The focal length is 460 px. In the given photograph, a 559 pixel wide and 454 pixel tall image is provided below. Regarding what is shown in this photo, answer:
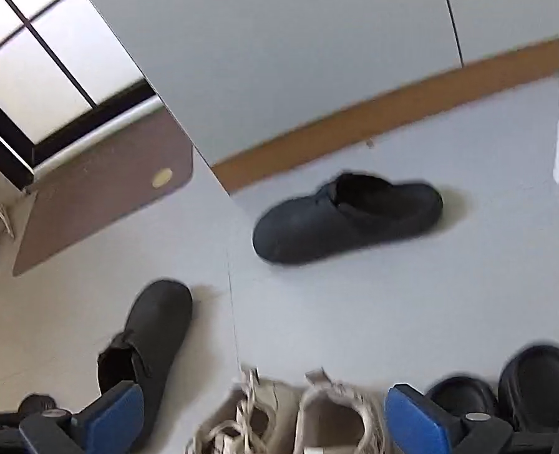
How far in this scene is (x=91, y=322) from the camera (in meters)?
0.829

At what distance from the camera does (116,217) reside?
1.012 m

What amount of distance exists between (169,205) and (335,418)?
2.054ft

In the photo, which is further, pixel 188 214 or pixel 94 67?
pixel 94 67

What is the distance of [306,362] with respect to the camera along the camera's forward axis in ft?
1.950

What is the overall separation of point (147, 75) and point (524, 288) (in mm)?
620

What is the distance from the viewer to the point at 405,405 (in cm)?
11.0

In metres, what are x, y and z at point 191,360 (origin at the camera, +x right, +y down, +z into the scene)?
(-0.133, 0.201, 0.675)

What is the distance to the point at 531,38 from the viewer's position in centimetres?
69.2

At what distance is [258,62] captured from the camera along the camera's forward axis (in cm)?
69.2

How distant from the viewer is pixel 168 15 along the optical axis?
0.612 metres

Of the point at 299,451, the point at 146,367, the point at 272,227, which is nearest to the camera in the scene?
the point at 299,451

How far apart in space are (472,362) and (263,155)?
1.641ft

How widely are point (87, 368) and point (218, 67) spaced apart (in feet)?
1.844

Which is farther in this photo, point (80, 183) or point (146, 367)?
point (80, 183)

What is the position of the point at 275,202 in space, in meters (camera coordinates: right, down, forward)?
(-0.007, -0.044, 0.825)

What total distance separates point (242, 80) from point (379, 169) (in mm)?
271

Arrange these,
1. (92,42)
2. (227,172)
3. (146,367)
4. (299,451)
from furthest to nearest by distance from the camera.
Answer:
(92,42) → (227,172) → (146,367) → (299,451)

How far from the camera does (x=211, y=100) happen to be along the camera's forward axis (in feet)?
2.383

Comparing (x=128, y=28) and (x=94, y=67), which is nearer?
(x=128, y=28)

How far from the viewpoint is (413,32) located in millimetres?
678

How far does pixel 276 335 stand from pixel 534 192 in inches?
17.32

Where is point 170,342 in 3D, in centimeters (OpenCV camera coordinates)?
(-15.5, 16.1, 62.9)
